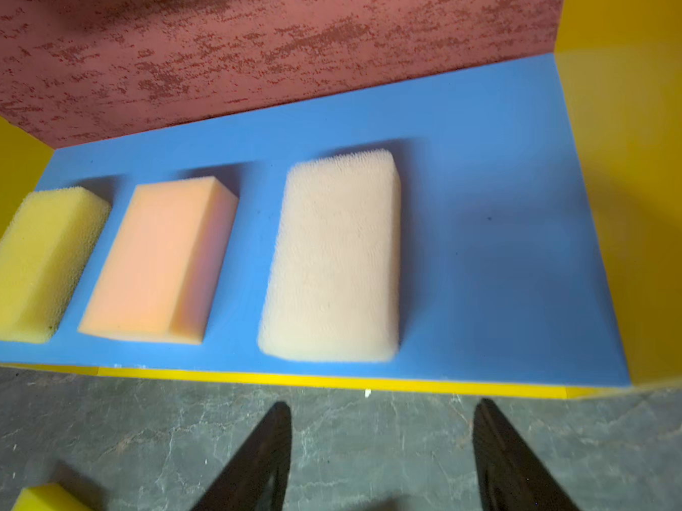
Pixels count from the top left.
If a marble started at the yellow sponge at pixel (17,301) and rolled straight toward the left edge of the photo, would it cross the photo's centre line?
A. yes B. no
B.
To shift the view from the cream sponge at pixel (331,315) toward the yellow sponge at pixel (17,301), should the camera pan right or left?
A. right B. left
B.
